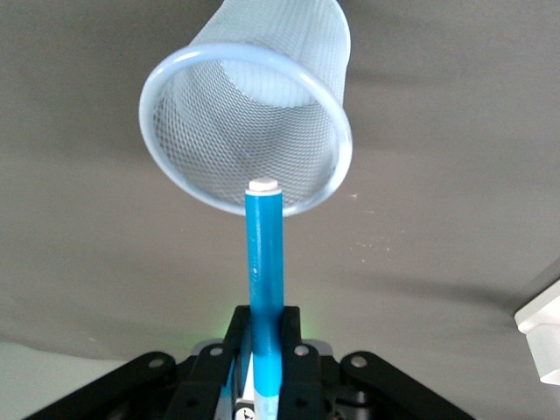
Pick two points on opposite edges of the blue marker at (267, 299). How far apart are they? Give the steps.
Real size ≈ 1.5 cm
Edge pixels: (249, 299), (282, 299)
Size in pixels = 282 - 249 = 33 px
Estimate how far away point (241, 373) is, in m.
0.130
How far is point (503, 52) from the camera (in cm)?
19.2
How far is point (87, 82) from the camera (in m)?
0.244
